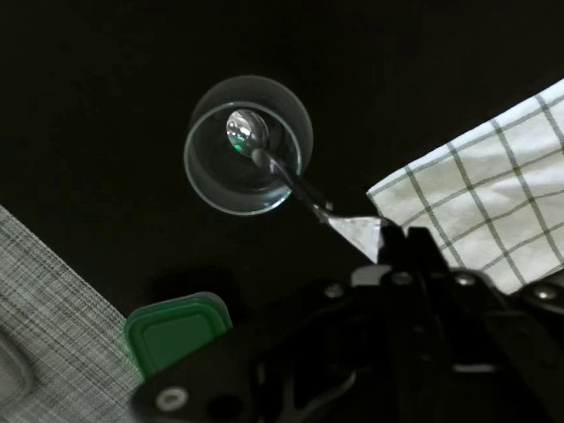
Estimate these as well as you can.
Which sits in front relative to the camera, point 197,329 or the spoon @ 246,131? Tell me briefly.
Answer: the spoon @ 246,131
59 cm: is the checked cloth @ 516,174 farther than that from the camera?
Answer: No.
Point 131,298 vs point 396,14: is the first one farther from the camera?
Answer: Yes.
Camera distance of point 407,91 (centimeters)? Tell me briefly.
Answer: Somewhere near 38.2 cm.
